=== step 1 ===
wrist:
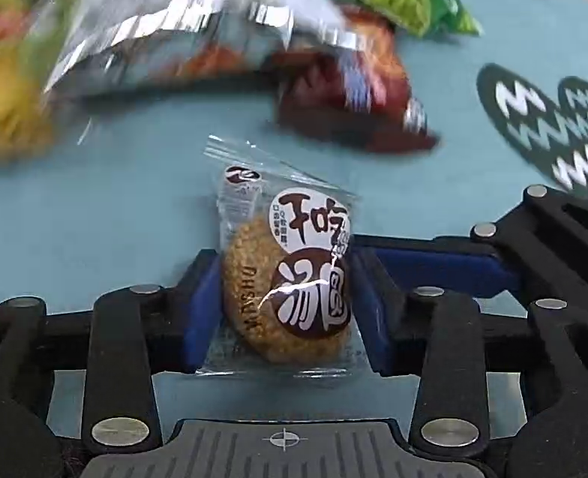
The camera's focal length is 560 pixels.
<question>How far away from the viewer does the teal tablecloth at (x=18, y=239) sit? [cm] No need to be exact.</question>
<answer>16cm</answer>
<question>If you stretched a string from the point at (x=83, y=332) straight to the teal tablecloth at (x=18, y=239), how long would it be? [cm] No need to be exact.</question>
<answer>8cm</answer>
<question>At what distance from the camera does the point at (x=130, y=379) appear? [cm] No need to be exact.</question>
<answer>8cm</answer>
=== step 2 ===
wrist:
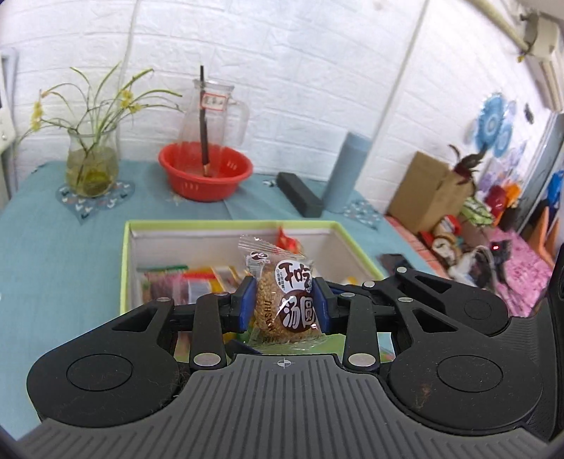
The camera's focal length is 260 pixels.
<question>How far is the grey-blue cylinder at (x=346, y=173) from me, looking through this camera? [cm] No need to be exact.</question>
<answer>56cm</answer>
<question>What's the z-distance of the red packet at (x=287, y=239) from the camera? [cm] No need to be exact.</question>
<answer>30cm</answer>
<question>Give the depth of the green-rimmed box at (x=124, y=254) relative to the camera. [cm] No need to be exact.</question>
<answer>21cm</answer>
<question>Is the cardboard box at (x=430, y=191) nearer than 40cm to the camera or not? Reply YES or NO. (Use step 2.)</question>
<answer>NO</answer>
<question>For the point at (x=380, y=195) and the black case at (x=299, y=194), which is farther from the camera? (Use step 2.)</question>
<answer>the point at (x=380, y=195)</answer>
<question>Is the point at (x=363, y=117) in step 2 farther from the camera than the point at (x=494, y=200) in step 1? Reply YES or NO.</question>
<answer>YES</answer>
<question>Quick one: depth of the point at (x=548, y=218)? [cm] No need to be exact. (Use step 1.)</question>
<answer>16cm</answer>
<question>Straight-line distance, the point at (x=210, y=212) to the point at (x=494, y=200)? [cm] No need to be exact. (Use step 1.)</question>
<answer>14cm</answer>
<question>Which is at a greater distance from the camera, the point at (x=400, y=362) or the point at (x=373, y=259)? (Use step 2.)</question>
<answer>the point at (x=373, y=259)</answer>
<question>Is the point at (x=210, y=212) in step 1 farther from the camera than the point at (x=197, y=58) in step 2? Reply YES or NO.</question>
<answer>NO</answer>
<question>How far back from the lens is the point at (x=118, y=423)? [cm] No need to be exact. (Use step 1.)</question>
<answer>7cm</answer>
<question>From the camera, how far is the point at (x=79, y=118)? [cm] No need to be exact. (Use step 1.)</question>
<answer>19cm</answer>
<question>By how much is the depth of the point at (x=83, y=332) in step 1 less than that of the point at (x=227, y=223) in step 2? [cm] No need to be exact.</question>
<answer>21cm</answer>
